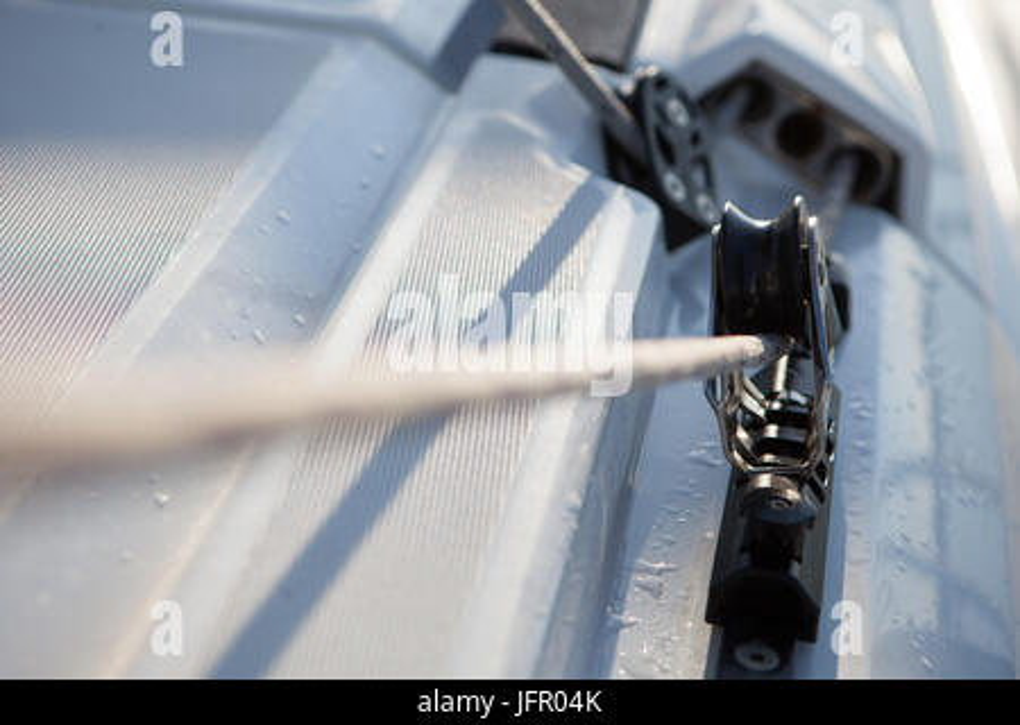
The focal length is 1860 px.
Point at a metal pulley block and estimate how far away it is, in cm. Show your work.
Location: (774, 429)
Opposite edges: (769, 669), (796, 202)
Apparent size = sqrt((796 - 769)**2 + (669 - 202)**2) = 468 px
Physical size ~ 14.0 cm
Distance from the camera = focal length * physical size / apparent size = 1860 * 14.0 / 468 = 55.6 cm
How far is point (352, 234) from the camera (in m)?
0.620
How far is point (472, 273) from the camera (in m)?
0.593
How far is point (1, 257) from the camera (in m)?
0.569
